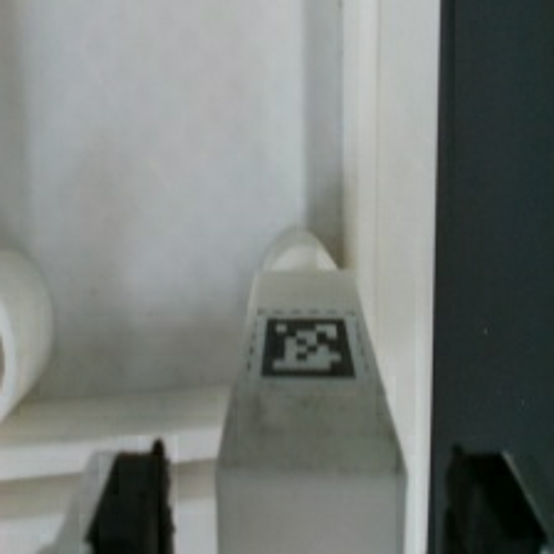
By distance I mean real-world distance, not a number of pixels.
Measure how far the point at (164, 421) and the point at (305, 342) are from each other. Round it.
8 centimeters
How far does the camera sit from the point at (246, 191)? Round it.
16 centimeters
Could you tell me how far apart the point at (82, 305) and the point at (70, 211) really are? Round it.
2 centimeters
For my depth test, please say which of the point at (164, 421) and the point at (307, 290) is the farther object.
the point at (164, 421)
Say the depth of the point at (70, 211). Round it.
15 centimeters
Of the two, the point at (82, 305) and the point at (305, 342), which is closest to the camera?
the point at (305, 342)
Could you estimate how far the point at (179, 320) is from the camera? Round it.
16 centimeters
